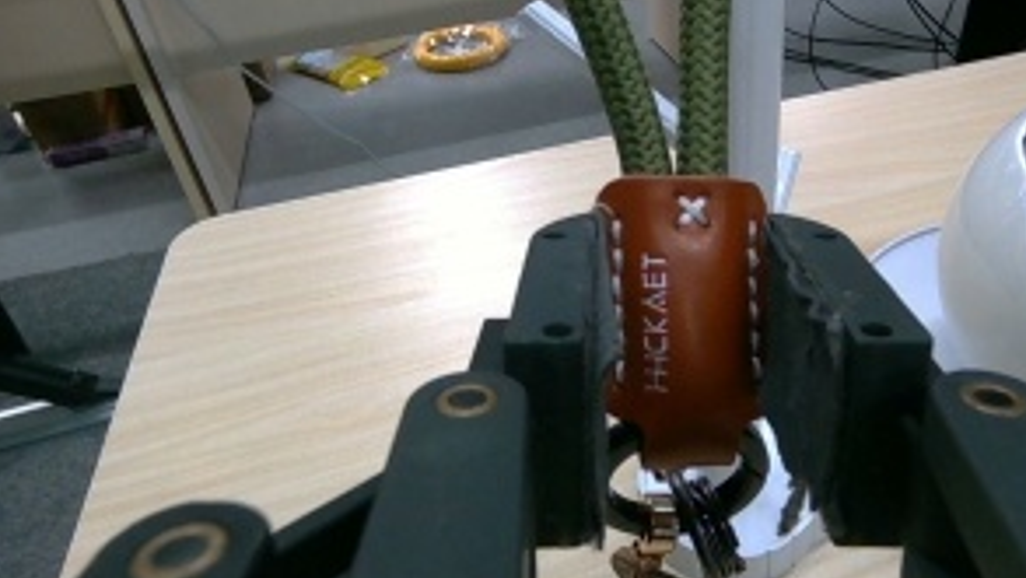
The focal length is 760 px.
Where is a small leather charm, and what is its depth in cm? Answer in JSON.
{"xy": [688, 222], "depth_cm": 9.0}
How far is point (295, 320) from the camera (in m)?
0.344
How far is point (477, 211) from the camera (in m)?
0.408
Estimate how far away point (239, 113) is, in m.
1.747
